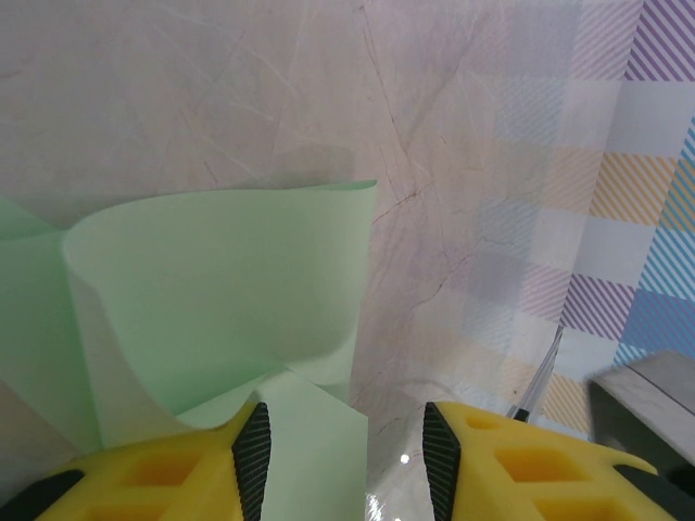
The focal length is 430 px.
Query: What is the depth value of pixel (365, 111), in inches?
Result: Around 4.1 in.
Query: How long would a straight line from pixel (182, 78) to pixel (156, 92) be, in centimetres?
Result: 0.5 cm
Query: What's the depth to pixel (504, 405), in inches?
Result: About 15.4 in from the camera.
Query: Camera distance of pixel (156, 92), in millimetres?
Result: It's about 62 mm away.
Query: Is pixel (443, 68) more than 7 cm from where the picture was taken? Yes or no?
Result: Yes.
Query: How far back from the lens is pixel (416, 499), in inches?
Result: 9.2 in from the camera.
